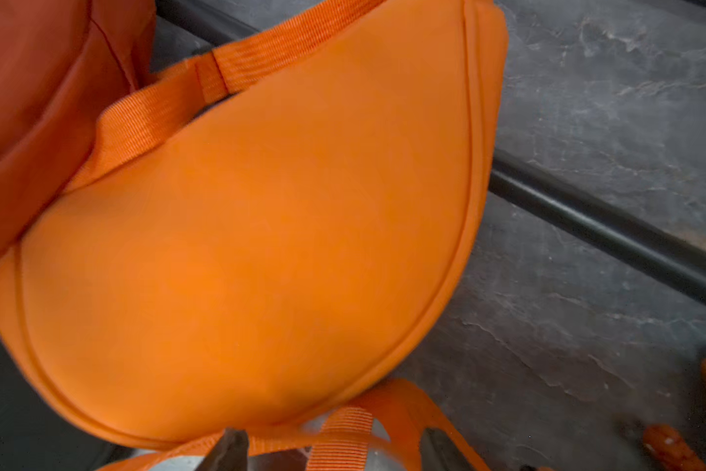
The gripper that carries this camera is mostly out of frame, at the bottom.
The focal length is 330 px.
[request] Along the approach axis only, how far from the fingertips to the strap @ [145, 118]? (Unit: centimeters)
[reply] 12 cm.
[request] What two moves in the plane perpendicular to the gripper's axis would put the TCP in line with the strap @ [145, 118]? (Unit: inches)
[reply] Left 4 in, up 3 in.
